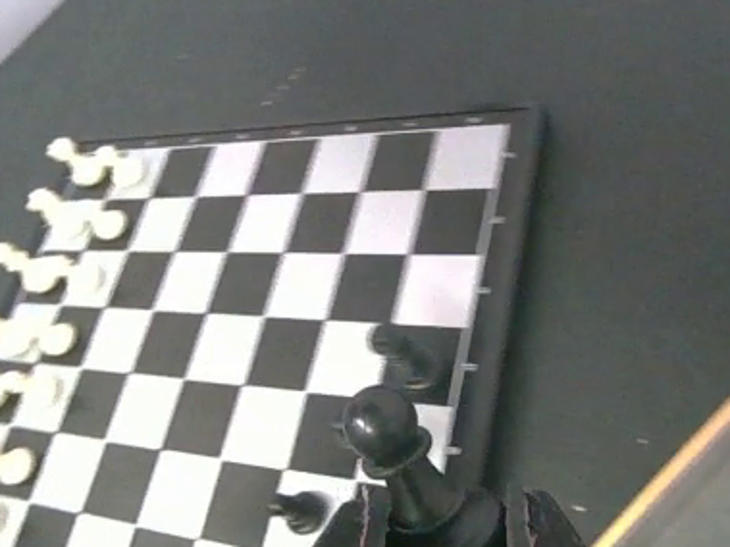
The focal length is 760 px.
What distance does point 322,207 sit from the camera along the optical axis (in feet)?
1.143

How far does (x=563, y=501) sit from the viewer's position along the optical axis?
0.850 ft

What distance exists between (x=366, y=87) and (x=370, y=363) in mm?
163

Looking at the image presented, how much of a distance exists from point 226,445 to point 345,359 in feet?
0.199

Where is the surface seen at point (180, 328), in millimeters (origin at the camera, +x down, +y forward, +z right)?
(25, 353, -84)

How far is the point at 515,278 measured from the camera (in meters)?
0.292

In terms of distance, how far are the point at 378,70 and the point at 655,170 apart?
0.530ft

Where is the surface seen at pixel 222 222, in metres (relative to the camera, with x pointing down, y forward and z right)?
(-0.025, 0.372, -0.068)

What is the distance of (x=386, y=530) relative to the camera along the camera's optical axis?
3.54 inches

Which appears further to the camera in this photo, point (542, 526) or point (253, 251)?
point (253, 251)

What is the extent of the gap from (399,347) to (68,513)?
0.569 feet

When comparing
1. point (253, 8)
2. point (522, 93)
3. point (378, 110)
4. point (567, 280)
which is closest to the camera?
point (567, 280)

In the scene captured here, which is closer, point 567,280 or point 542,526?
point 542,526

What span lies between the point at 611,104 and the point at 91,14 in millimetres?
396

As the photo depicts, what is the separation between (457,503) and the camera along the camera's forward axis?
3.58 inches

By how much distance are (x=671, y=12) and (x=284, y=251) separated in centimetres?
20.7

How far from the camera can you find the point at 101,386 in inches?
14.07

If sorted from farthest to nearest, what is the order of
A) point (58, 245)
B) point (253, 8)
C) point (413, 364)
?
point (253, 8), point (58, 245), point (413, 364)

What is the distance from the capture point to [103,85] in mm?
503

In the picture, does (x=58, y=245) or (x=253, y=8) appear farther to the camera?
(x=253, y=8)

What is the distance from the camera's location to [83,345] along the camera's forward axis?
0.375m

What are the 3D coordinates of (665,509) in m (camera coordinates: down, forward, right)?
(0.071, 0.218, 0.090)

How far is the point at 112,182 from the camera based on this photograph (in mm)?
424
